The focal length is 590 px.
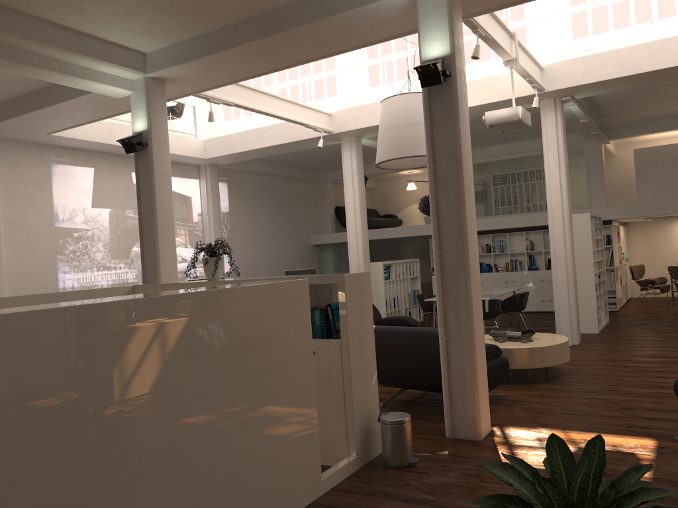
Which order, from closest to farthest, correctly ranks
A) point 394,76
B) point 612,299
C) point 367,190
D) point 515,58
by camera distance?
1. point 515,58
2. point 394,76
3. point 612,299
4. point 367,190

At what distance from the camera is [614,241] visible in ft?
55.6

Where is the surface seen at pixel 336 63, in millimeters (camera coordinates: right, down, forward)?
(-59, -4826, 14885)

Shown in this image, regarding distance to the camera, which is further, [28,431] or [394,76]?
[394,76]

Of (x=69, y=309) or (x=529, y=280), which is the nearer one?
(x=69, y=309)

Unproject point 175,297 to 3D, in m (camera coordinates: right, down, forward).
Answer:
(-1.08, 0.28, 3.86)

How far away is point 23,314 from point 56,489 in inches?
37.0

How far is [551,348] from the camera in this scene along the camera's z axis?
8725mm

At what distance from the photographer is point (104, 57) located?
8180 mm

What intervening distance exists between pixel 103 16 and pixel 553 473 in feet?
23.7

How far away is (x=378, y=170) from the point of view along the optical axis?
21021 millimetres

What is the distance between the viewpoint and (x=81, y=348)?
3.25 meters

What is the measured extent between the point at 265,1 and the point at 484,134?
426 inches

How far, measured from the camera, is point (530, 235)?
18246 mm

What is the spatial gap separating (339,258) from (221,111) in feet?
23.1

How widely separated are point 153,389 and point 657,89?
43.5ft

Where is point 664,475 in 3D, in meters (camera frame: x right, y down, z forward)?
(2.82, 1.92, 5.09)

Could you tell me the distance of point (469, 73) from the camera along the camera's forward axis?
42.9 ft

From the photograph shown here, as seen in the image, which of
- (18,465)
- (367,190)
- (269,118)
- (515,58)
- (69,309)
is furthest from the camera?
(367,190)

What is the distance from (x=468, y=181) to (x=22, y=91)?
26.5 ft

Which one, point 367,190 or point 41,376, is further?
point 367,190

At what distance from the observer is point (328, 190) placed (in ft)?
72.9

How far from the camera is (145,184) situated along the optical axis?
29.1 ft
